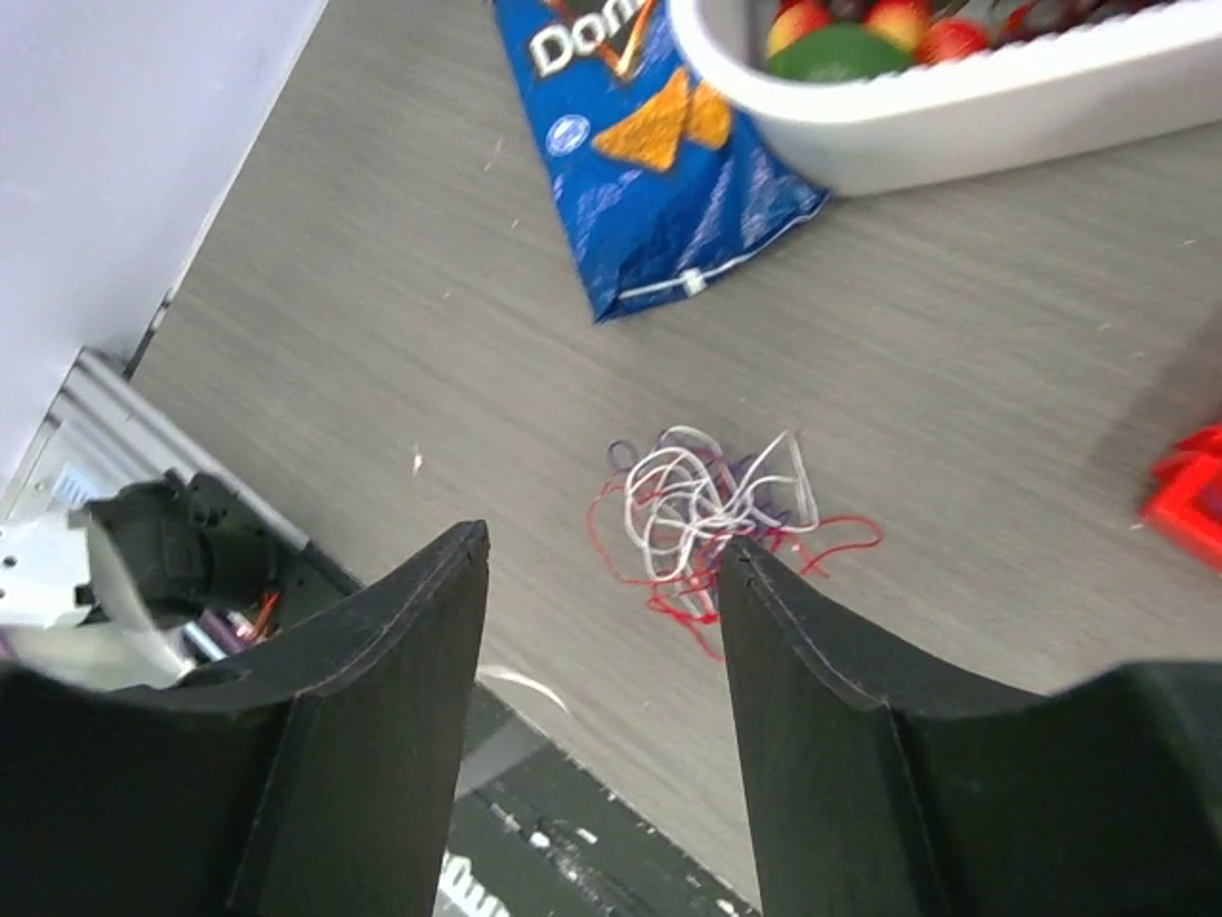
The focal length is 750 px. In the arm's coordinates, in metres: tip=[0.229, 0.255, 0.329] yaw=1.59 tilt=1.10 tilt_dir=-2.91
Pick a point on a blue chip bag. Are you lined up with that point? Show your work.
Blue chip bag: pixel (669, 186)
Going straight down, the gripper lands at: (814, 579)
Error right in the image ~ -0.073 m
Error up in the image ~ 0.241 m
Image right, in the arm's axes = (cos(yaw), sin(yaw)) = (cos(1.59), sin(1.59)) = (-0.019, 1.000)
Image up, in the arm's axes = (-sin(yaw), cos(yaw)) = (-1.000, -0.019)
Move = error right * image right + error up * image up = -0.073 * (-0.019, 1.000) + 0.241 * (-1.000, -0.019) = (-0.240, -0.078) m
New position = tip + move = (0.229, 0.255) + (-0.240, -0.078) = (-0.011, 0.177) m
Distance to move = sqrt((-0.240)**2 + (-0.078)**2) = 0.252 m
Lined up (within 0.02 m)? 0.252 >= 0.02, so no
